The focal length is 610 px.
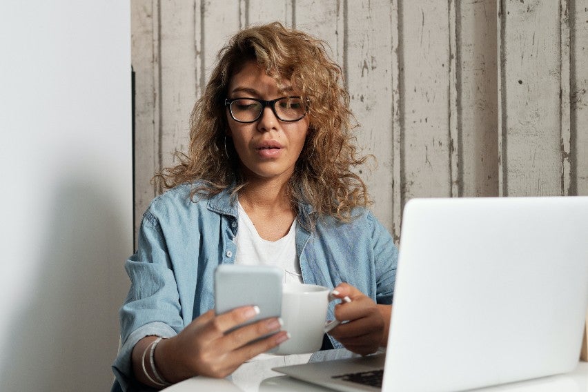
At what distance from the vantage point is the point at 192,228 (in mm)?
1364

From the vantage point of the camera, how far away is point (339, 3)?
2.14 meters

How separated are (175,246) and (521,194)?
1075 millimetres

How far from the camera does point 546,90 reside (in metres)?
1.78

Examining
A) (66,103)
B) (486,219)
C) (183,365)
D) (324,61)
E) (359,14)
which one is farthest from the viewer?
(359,14)

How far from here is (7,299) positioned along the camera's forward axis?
1.11m

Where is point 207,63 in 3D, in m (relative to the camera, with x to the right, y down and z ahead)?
(-0.32, -0.49, 2.26)

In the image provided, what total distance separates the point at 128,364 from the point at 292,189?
2.23ft

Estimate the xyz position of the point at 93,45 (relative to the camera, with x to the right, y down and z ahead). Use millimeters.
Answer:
(-466, -349, 1418)

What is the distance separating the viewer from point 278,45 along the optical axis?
144 centimetres

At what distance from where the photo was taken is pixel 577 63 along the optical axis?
1745 mm

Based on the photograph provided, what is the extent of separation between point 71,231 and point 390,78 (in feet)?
3.99

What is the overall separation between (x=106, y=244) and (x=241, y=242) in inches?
13.5

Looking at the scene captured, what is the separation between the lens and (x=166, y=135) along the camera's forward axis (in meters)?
2.30

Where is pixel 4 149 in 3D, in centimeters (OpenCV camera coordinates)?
(-51, -8, 107)

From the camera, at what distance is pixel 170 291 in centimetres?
121

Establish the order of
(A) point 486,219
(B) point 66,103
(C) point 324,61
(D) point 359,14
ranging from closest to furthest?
(A) point 486,219
(B) point 66,103
(C) point 324,61
(D) point 359,14

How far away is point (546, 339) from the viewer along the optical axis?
78cm

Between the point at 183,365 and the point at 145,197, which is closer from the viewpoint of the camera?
the point at 183,365

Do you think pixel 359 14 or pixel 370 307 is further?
pixel 359 14

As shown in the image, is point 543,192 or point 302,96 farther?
point 543,192

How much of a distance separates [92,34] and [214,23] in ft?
2.97

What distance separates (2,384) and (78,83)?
0.64 m
